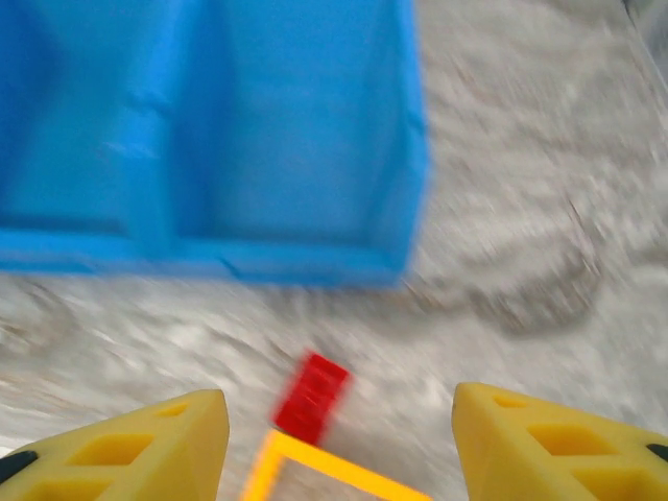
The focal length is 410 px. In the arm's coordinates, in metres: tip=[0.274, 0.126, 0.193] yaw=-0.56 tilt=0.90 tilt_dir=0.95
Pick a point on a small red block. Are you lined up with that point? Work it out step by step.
Small red block: at (303, 414)
Where the gripper would land if lowered vertically: (322, 432)
Error right in the picture ~ -0.011 m
Error up in the picture ~ 0.010 m
Picture right, in the arm's axes = (cos(yaw), sin(yaw)) = (cos(-0.56), sin(-0.56)) = (0.847, -0.531)
Picture up, in the arm's axes = (-sin(yaw), cos(yaw)) = (0.531, 0.847)
Move = error right * picture right + error up * picture up = -0.011 * (0.847, -0.531) + 0.010 * (0.531, 0.847) = (-0.004, 0.014) m
Target = tip + move = (0.274, 0.126) + (-0.004, 0.014) = (0.270, 0.140) m
Distance to move = sqrt((-0.004)**2 + 0.014**2) = 0.015 m
Lined up (within 0.02 m)? 0.015 < 0.02, so yes
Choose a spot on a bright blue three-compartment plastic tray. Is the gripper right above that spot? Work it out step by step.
Bright blue three-compartment plastic tray: at (240, 140)
Where the gripper would land if lowered vertically: (322, 432)
Error right in the picture ~ -0.067 m
Error up in the picture ~ 0.227 m
Picture right, in the arm's axes = (cos(yaw), sin(yaw)) = (cos(-0.56), sin(-0.56)) = (0.847, -0.531)
Picture up, in the arm's axes = (-sin(yaw), cos(yaw)) = (0.531, 0.847)
Move = error right * picture right + error up * picture up = -0.067 * (0.847, -0.531) + 0.227 * (0.531, 0.847) = (0.064, 0.228) m
Target = tip + move = (0.274, 0.126) + (0.064, 0.228) = (0.338, 0.354) m
Distance to move = sqrt(0.064**2 + 0.228**2) = 0.237 m
Lined up (within 0.02 m)? 0.237 >= 0.02, so no
